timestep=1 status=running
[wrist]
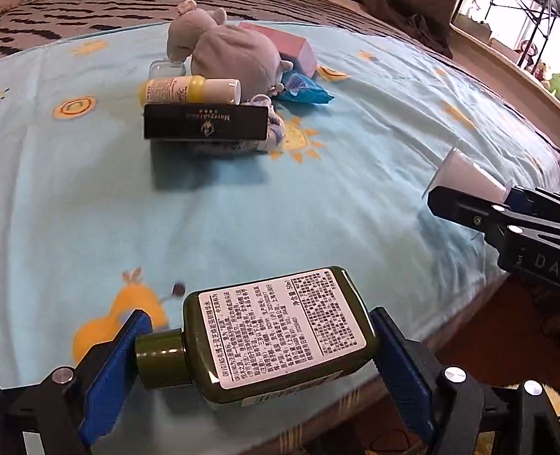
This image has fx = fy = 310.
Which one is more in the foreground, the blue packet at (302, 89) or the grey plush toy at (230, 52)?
the grey plush toy

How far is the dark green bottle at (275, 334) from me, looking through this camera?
about 9 cm

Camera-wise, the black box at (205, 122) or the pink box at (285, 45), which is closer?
the black box

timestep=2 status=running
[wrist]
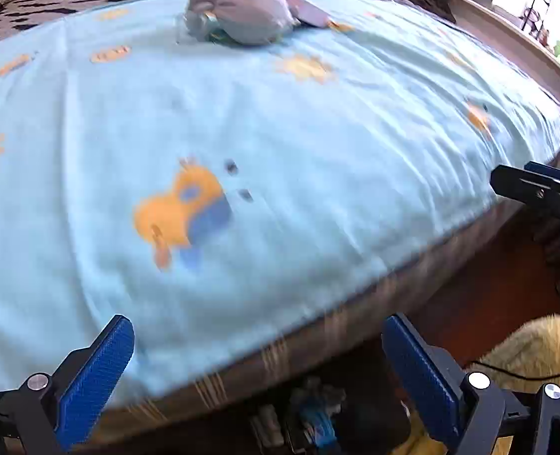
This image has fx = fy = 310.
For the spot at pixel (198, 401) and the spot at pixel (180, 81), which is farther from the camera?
the spot at pixel (180, 81)

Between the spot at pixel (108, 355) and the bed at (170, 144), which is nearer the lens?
the spot at pixel (108, 355)

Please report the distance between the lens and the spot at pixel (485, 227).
about 24 cm

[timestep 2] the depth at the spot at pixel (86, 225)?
about 12 cm

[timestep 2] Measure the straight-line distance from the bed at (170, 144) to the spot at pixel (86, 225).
about 7 cm

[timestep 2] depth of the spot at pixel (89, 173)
about 14 cm

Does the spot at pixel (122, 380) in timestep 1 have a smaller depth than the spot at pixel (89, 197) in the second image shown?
yes

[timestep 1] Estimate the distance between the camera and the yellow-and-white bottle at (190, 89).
about 21 cm

